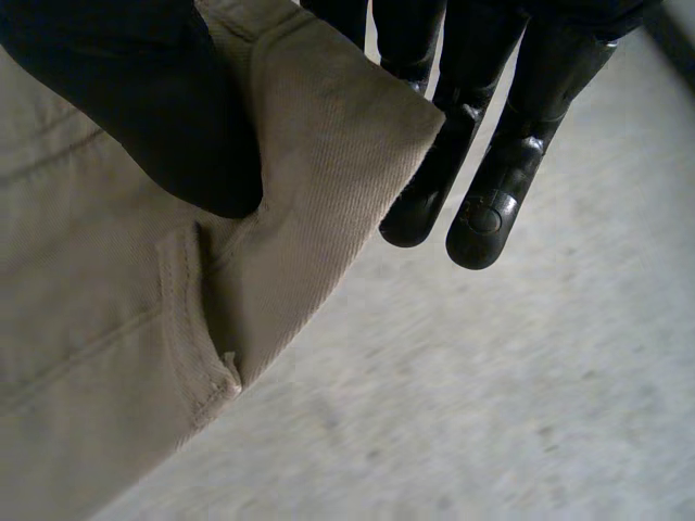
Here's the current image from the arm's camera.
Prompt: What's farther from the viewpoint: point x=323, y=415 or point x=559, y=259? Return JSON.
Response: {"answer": "point x=559, y=259"}

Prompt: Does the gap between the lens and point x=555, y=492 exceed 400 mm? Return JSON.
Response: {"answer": true}

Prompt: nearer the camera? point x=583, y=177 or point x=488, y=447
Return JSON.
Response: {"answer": "point x=488, y=447"}

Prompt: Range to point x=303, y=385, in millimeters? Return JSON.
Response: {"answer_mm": 519}

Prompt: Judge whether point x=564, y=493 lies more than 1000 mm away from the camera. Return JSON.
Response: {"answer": false}

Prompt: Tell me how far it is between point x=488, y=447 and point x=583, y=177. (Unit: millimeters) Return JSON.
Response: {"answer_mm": 560}

